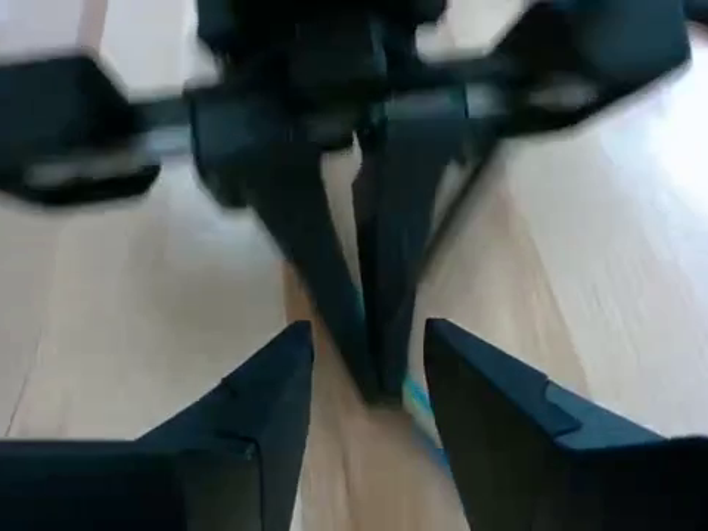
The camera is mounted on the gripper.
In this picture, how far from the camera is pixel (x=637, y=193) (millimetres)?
about 184 mm
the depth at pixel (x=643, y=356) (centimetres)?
about 15.4 cm
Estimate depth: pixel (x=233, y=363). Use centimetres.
about 16.2 cm
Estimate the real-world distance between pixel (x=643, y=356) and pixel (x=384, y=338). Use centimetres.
about 8.8 cm
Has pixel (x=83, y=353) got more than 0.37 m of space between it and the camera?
nope
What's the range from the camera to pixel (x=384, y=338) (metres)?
about 0.128 m
